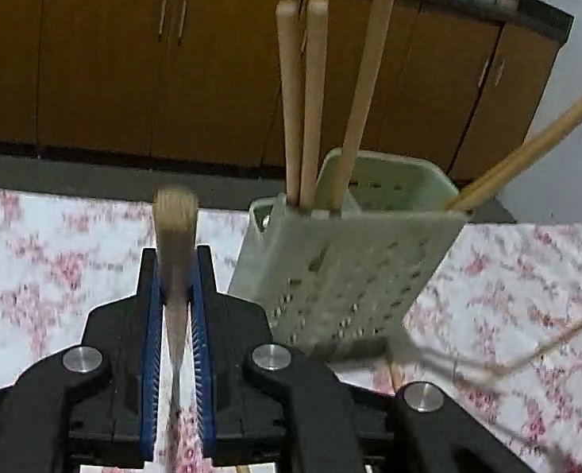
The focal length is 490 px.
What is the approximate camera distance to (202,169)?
5.538ft

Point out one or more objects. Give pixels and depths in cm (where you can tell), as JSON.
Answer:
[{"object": "pale green perforated holder", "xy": [343, 269], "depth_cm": 29.7}, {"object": "wooden chopstick", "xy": [175, 219]}]

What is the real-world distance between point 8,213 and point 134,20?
108.4 cm

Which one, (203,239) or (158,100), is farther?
(158,100)

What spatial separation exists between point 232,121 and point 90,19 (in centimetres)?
56.3

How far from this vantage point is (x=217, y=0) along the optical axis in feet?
4.23

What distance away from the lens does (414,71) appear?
1.63 m

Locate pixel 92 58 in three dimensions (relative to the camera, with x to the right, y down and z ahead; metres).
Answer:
(-0.579, -0.521, 1.292)

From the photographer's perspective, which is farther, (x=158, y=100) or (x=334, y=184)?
(x=158, y=100)

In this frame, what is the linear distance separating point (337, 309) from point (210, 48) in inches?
48.96

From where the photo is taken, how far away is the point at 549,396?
1.298ft

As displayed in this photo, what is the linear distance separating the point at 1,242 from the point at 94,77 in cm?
115.5

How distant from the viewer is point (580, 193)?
1722mm

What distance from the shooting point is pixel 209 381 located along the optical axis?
0.08 metres

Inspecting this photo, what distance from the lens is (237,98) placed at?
4.971ft

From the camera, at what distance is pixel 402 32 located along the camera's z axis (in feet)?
4.99

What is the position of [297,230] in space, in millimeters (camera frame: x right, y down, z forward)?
(3, -3, 261)

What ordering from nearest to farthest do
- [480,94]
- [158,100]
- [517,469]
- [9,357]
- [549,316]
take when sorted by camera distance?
[517,469] → [9,357] → [549,316] → [158,100] → [480,94]
